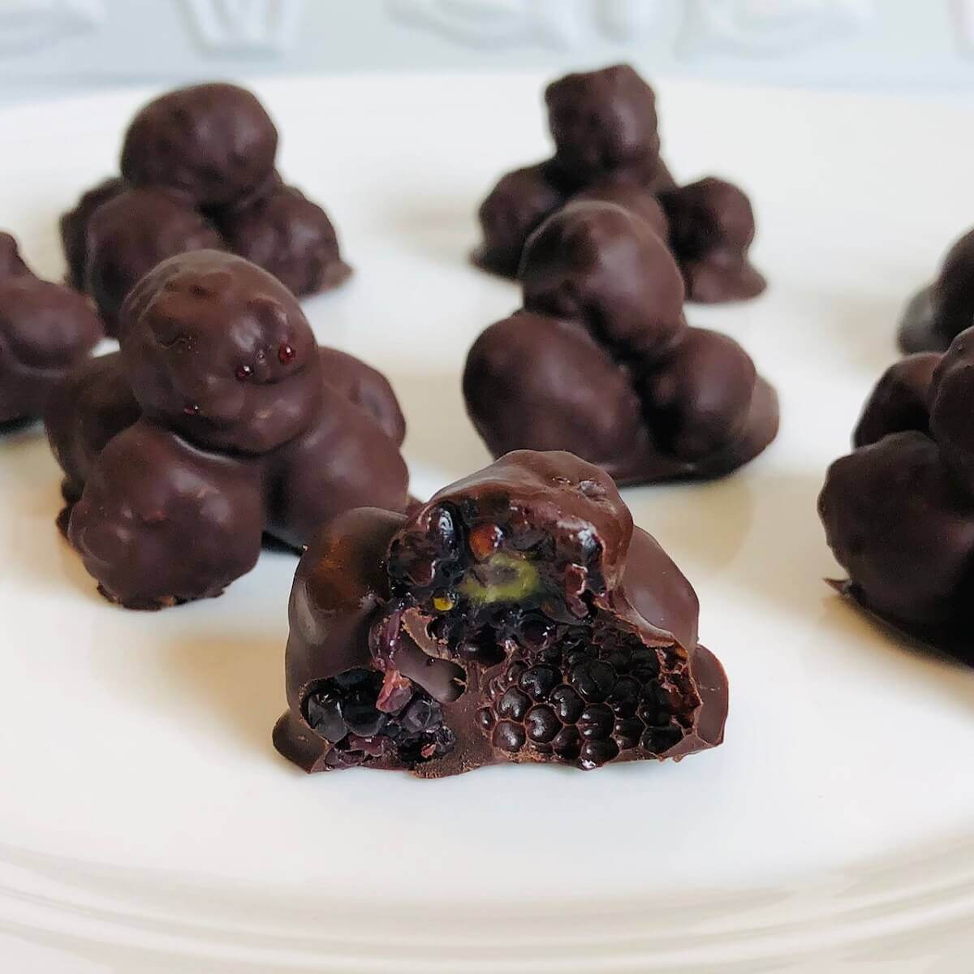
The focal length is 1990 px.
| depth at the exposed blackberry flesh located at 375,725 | 22 cm |
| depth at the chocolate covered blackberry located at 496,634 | 22 cm |
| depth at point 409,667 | 22 cm |
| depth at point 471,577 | 21 cm |
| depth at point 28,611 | 25 cm |
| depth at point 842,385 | 31 cm |
